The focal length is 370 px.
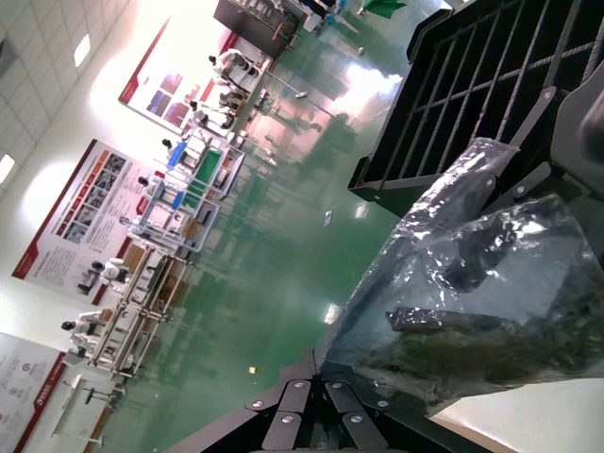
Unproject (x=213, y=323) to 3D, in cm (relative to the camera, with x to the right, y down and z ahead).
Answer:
(-96.1, 110.3, 414.7)

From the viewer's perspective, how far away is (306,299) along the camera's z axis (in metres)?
2.615

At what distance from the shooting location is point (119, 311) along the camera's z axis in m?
5.863

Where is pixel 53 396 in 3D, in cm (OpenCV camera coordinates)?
(-406.3, 284.0, 604.4)

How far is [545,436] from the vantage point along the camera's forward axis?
0.362 m

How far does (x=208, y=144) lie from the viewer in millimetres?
6376

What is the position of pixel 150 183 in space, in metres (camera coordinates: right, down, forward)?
(-2.609, -0.722, 6.471)

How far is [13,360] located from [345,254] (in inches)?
249.91

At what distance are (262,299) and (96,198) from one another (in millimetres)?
4730

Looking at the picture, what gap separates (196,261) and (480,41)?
6260 mm

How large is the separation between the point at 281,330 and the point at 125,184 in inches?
204.25

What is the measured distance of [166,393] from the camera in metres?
4.394

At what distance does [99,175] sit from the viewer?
21.440 feet

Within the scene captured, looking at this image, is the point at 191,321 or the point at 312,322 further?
the point at 191,321

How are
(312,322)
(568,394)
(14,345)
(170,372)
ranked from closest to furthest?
(568,394) < (312,322) < (170,372) < (14,345)

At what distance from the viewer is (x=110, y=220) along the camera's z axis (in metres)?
6.578

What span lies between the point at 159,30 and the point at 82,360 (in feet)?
19.895

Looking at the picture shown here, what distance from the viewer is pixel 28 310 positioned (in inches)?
241.38

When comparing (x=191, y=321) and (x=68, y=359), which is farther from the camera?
(x=68, y=359)

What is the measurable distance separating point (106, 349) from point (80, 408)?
1.153 metres

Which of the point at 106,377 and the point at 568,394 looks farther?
the point at 106,377

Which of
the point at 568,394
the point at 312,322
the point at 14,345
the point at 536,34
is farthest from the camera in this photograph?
the point at 14,345

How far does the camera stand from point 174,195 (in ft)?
20.783
